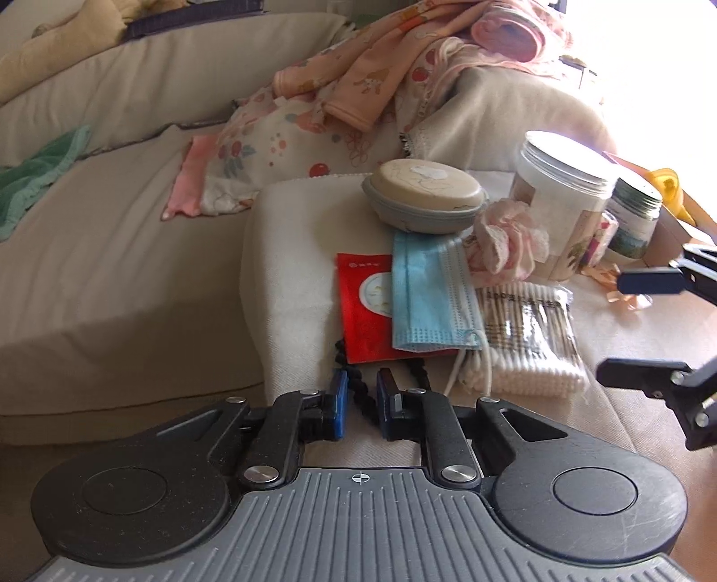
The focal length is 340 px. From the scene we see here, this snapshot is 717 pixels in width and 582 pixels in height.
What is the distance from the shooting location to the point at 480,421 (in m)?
0.09

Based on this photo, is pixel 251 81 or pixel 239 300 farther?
pixel 251 81

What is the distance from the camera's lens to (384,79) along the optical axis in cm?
33.5

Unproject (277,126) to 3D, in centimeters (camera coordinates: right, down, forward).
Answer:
(-11.0, -22.9, 40.1)

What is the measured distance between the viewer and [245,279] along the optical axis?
0.29m

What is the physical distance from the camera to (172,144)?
1.784ft

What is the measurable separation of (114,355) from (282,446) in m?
0.39

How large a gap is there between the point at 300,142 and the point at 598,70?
217.2 centimetres

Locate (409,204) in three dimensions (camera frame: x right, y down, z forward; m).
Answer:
(0.036, -0.065, 0.230)

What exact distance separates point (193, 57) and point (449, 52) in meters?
0.64

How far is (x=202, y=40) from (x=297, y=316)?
792 mm

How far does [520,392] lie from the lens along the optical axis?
15.9 cm

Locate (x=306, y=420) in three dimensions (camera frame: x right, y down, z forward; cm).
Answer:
(-1.5, 3.4, 8.8)

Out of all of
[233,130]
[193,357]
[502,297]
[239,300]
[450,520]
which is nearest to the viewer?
[450,520]

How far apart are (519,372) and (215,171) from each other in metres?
0.44

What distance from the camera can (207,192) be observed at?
0.40 meters

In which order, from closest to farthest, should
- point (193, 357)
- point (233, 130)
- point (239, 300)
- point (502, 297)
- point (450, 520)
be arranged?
point (450, 520)
point (502, 297)
point (239, 300)
point (193, 357)
point (233, 130)

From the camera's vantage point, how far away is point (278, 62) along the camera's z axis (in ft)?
2.15

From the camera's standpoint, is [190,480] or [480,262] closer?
[190,480]

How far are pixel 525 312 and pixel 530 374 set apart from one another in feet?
0.14

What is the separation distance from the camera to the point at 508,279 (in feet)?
0.61

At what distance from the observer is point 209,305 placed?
339 millimetres

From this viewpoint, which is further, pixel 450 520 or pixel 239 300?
pixel 239 300
